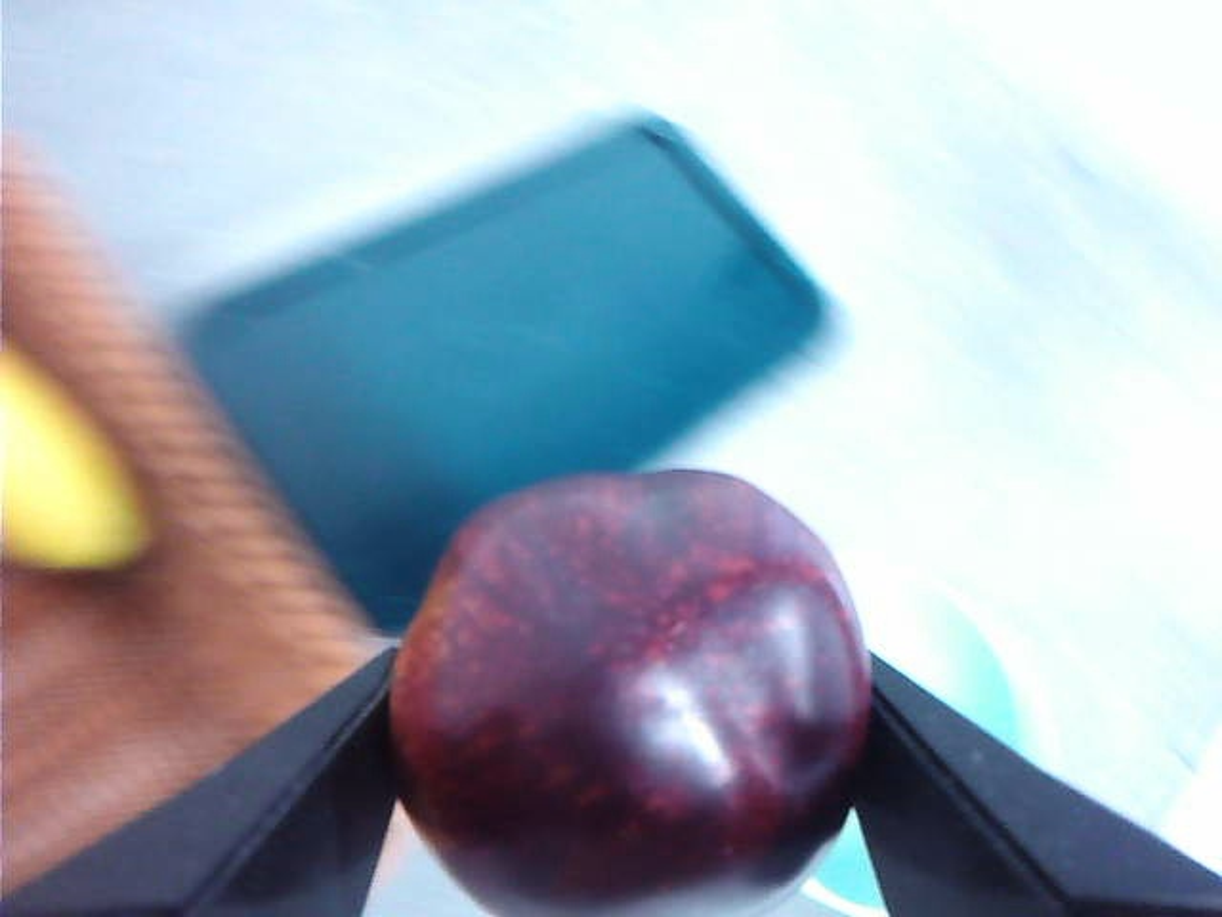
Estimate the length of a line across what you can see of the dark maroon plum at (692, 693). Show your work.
Physical size ≈ 5.3 cm
Opposite edges: (392, 693), (867, 693)
Size in the image = 867 - 392 = 475 px
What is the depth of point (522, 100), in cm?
44.2
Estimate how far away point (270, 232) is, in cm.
37.3
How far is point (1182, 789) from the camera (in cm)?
38.1
